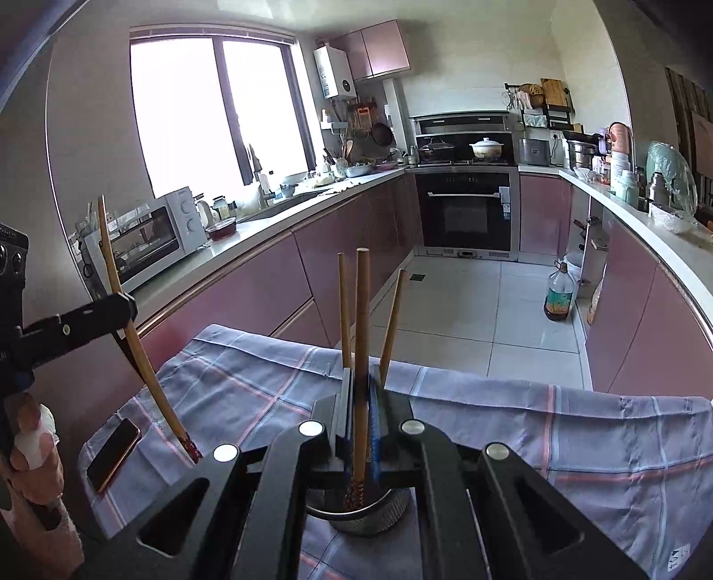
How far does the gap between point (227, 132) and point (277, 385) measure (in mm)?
1716

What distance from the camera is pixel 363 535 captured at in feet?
0.59

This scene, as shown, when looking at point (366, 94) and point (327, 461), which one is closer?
point (327, 461)

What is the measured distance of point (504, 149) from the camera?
1.78m

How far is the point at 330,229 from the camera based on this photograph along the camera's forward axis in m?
1.28

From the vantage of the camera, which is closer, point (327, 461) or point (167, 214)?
point (327, 461)

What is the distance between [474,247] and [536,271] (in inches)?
22.48

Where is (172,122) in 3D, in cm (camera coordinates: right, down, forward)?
(-102.4, -102.4, 97.5)

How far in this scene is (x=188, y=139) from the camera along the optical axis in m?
1.11

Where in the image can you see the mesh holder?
(370,513)

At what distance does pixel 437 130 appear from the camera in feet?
6.78

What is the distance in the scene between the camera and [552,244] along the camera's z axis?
5.667 feet

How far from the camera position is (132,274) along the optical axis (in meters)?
0.67

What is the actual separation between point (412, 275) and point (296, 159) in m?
1.34

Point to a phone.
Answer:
(114, 455)

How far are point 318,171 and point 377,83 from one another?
3.953ft

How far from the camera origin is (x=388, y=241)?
1.89 metres

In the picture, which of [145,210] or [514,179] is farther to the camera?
[514,179]

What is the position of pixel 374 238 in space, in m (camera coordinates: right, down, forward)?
(0.106, -0.449, 1.698)
